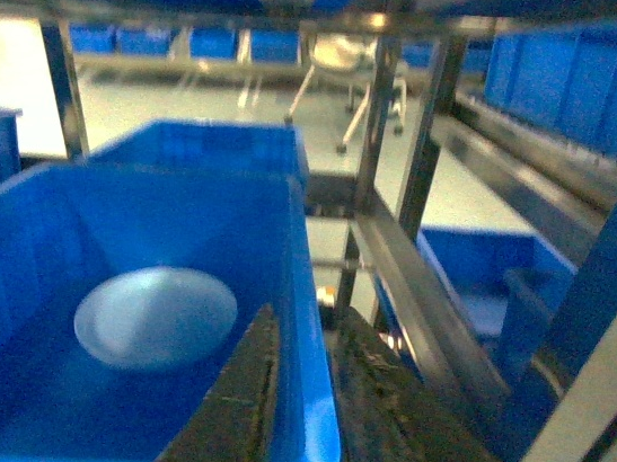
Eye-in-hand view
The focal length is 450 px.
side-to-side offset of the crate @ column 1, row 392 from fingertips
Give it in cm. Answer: It's 26.3 centimeters left.
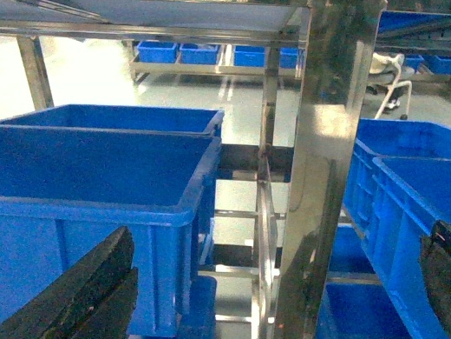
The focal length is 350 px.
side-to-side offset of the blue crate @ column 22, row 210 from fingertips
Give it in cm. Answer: It's 23.5 centimeters left.
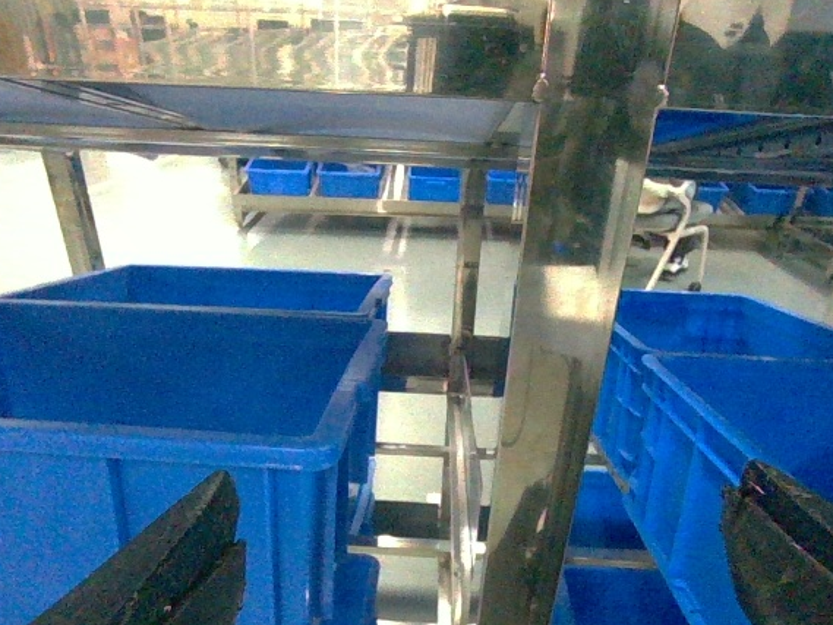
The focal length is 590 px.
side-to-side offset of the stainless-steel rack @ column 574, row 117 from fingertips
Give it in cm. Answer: It's 3.4 centimeters right.
